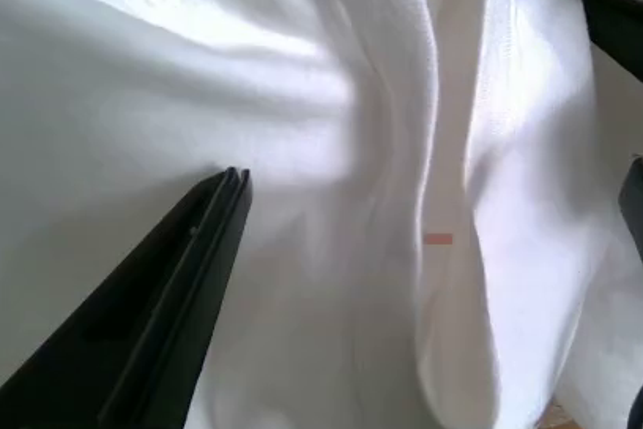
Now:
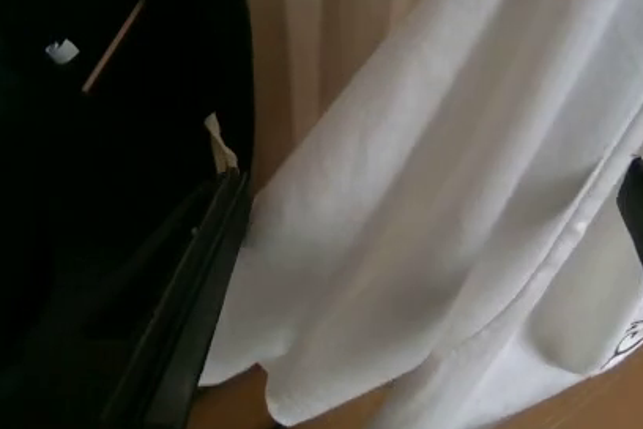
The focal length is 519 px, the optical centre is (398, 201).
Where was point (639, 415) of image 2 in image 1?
out of view
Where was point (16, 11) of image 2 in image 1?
out of view
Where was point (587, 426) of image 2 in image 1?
out of view
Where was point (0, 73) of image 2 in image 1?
out of view
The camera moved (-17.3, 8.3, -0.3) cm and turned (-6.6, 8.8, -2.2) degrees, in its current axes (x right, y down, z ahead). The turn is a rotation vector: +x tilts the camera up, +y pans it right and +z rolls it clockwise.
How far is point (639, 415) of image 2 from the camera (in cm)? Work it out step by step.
Match in image 1: out of view, so can't triangulate
Estimated depth ≈ 115.8 cm
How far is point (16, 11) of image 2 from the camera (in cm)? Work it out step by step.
Match in image 1: out of view, so can't triangulate
Estimated depth ≈ 28.3 cm
